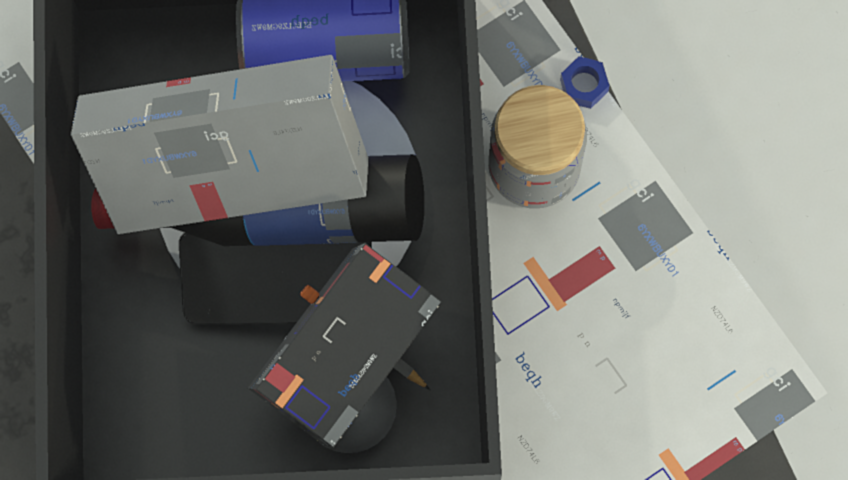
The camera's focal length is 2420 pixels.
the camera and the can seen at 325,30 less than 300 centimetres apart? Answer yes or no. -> yes
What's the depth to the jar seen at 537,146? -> Maybe 169 centimetres.
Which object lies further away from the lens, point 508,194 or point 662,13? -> Point 662,13, I'd say.
